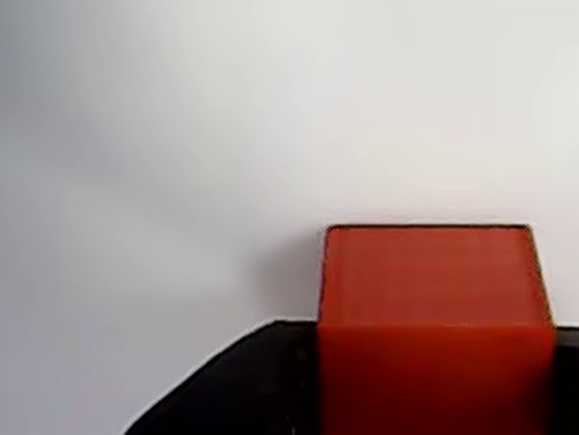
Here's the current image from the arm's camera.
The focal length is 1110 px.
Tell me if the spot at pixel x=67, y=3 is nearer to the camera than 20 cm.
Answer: yes
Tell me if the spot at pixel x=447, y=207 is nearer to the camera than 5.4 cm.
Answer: no
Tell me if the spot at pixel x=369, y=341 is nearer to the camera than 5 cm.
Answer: no
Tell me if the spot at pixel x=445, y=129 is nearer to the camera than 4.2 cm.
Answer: no
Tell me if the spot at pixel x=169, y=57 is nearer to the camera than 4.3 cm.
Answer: no
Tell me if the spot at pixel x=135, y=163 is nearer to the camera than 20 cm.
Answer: yes
